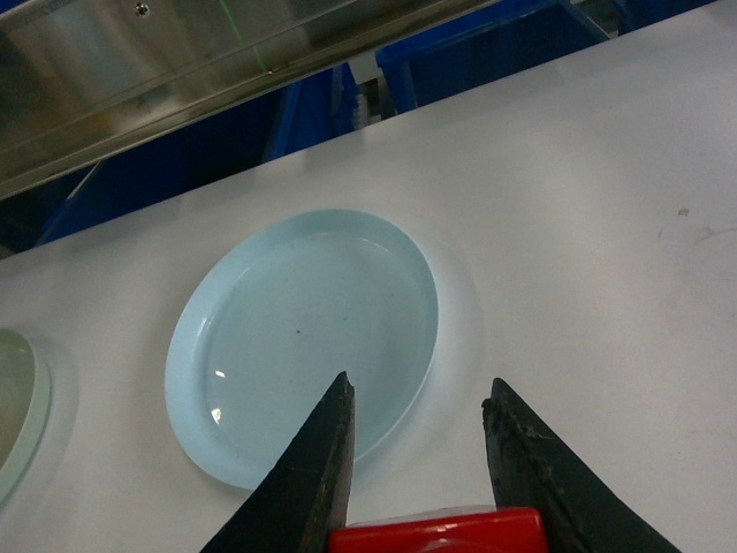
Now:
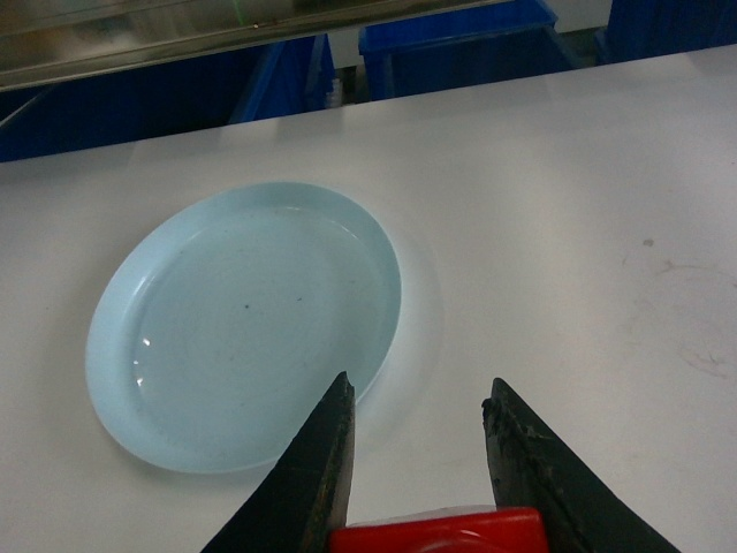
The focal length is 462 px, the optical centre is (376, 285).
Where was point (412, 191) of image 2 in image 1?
[438, 199]
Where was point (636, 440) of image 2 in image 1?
[692, 416]
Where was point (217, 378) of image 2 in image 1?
[280, 401]
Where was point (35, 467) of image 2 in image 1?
[137, 497]
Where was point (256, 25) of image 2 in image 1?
[270, 72]
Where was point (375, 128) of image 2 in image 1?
[396, 143]
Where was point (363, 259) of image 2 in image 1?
[399, 272]
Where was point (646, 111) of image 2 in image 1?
[667, 76]
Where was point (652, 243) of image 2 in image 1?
[687, 212]
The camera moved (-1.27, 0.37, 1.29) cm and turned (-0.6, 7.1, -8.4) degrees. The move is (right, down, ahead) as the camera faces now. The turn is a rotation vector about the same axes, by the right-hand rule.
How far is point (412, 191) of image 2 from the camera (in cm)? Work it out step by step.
In image 1: (438, 199)
Lens distortion: small
Corrected for the turn = (438, 199) rotated by (0.6, -7.1, 8.4) degrees = (393, 201)
Parallax in x = 393 − 412 = -19 px
Pixels from centre = 393 − 376 = 17 px
Depth = (focal length × move right − pixels from centre × move ahead) ÷ parallax = (462 × (-1.27) − 17 × 1.29) ÷ (-19) = (-586.74 − 21.93) ÷ (-19) = -608.67 ÷ (-19) = 32.0 cm
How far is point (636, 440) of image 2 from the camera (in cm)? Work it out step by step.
In image 1: (692, 416)
Lens distortion: small
Corrected for the turn = (692, 416) rotated by (0.6, -7.1, 8.4) degrees = (594, 439)
Parallax in x = 594 − 636 = -42 px
Pixels from centre = 594 − 376 = 218 px
Depth = (focal length × move right − pixels from centre × move ahead) ÷ parallax = (462 × (-1.27) − 218 × 1.29) ÷ (-42) = (-586.74 − 281.22) ÷ (-42) = -867.96 ÷ (-42) = 20.7 cm
